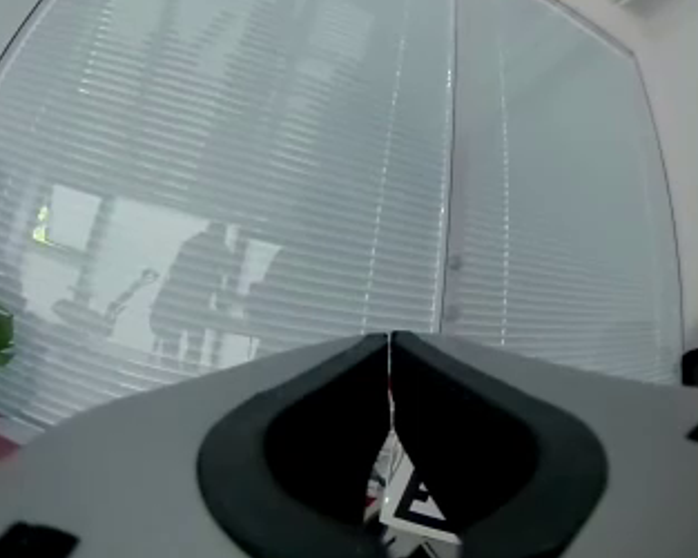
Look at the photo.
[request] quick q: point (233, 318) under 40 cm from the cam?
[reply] no
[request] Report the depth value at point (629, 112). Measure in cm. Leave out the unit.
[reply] 99.9
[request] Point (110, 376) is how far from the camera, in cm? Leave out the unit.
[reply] 57.8
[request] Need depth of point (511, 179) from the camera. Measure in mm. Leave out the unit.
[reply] 808
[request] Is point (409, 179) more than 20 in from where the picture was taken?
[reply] yes
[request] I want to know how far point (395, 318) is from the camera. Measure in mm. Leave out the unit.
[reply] 714
